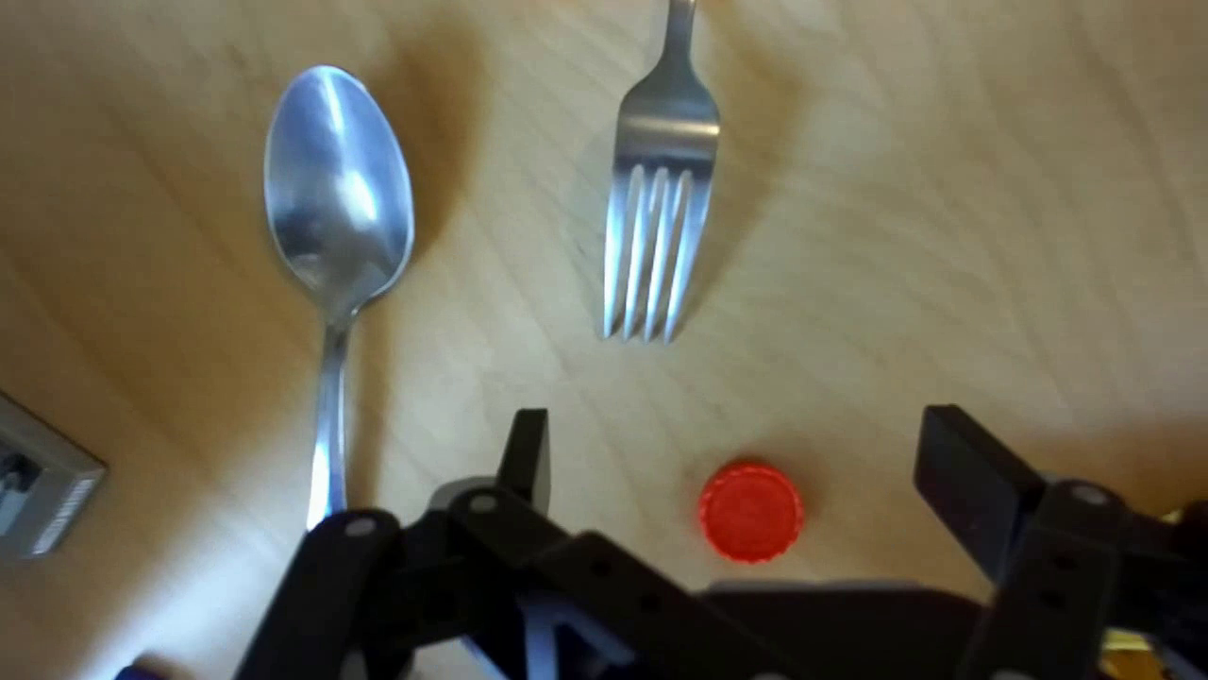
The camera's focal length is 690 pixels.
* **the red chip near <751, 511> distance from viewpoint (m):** 0.216
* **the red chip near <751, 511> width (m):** 0.034
